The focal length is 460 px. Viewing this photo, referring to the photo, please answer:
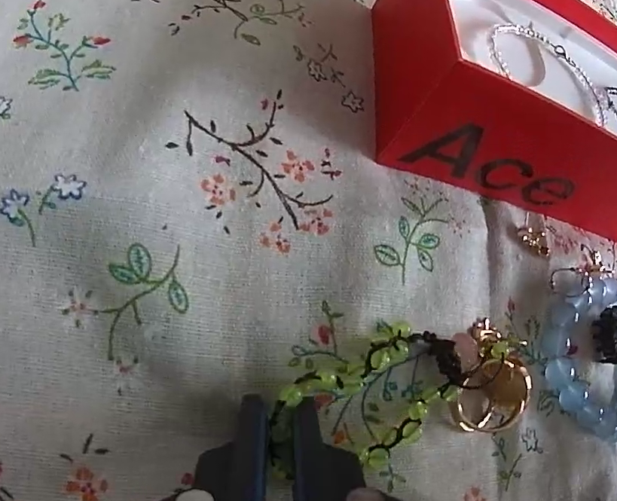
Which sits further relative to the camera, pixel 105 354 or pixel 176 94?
pixel 176 94

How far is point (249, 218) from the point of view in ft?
0.429

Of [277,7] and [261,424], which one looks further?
[277,7]

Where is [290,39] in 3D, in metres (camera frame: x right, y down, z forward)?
(-0.006, -0.080, 0.164)

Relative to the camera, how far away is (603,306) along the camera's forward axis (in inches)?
6.64

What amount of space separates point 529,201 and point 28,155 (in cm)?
17.9

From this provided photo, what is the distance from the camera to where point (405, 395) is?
131 mm

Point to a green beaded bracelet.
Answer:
[372,380]

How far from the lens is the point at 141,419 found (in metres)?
0.104

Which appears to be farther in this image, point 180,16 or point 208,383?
point 180,16

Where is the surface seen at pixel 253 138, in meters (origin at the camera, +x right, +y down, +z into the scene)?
(-0.017, -0.035, 0.141)

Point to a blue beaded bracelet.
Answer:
[568,380]

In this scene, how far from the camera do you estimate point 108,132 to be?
0.123m

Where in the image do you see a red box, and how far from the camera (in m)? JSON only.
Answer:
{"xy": [538, 184], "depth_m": 0.162}

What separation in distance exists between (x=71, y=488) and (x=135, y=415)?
0.99 inches

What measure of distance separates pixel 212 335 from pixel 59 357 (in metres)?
0.040

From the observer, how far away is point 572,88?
170mm

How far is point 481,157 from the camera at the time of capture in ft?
0.497

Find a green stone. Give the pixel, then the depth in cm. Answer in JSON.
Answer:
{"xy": [418, 408], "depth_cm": 12.9}

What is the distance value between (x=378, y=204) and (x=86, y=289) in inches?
3.72

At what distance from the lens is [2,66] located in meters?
0.121
